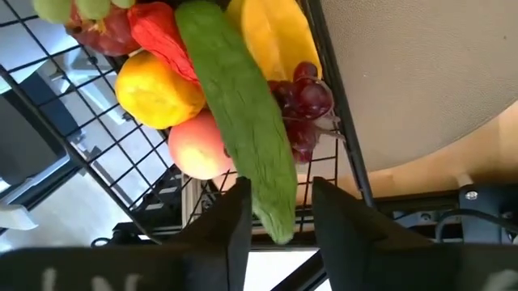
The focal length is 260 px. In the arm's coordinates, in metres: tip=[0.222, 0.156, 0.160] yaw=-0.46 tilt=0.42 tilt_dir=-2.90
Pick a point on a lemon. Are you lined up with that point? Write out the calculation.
Lemon: pixel (154, 85)
Where the gripper would land: (328, 65)
Offset right in the image ≈ -0.117 m
Offset up in the image ≈ 0.001 m
Image right, in the arm's axes = (cos(yaw), sin(yaw)) = (cos(-0.46), sin(-0.46)) = (0.896, -0.444)
Image up, in the arm's axes = (-sin(yaw), cos(yaw)) = (0.444, 0.896)
Move = offset right × image right + offset up × image up = -0.117 × (0.896, -0.444) + 0.001 × (0.444, 0.896) = (-0.104, 0.053) m
Goal = tip + move = (0.222, 0.156) + (-0.104, 0.053) = (0.118, 0.209) m
Distance to move = √((-0.104)² + 0.053²) = 0.117 m
Lined up (within 0.02 m)? 0.117 ≥ 0.02, so no
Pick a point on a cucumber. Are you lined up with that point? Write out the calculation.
Cucumber: pixel (239, 105)
Where the gripper would land: (328, 65)
Offset right in the image ≈ -0.036 m
Offset up in the image ≈ 0.012 m (measured in the arm's xy plane; from this camera angle, the point appears below the landing spot)
Image right, in the arm's axes = (cos(yaw), sin(yaw)) = (cos(-0.46), sin(-0.46)) = (0.896, -0.444)
Image up, in the arm's axes = (-sin(yaw), cos(yaw)) = (0.444, 0.896)
Move = offset right × image right + offset up × image up = -0.036 × (0.896, -0.444) + 0.012 × (0.444, 0.896) = (-0.027, 0.027) m
Goal = tip + move = (0.222, 0.156) + (-0.027, 0.027) = (0.195, 0.183) m
Distance to move = √((-0.027)² + 0.027²) = 0.038 m
Lined up (within 0.02 m)? 0.038 ≥ 0.02, so no
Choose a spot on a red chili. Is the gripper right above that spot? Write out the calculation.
Red chili: pixel (158, 36)
Where the gripper would land: (328, 65)
Offset right in the image ≈ -0.103 m
Offset up in the image ≈ 0.037 m
Image right, in the arm's axes = (cos(yaw), sin(yaw)) = (cos(-0.46), sin(-0.46)) = (0.896, -0.444)
Image up, in the arm's axes = (-sin(yaw), cos(yaw)) = (0.444, 0.896)
Move = offset right × image right + offset up × image up = -0.103 × (0.896, -0.444) + 0.037 × (0.444, 0.896) = (-0.076, 0.079) m
Goal = tip + move = (0.222, 0.156) + (-0.076, 0.079) = (0.146, 0.235) m
Distance to move = √((-0.076)² + 0.079²) = 0.110 m
Lined up (within 0.02 m)? 0.110 ≥ 0.02, so no
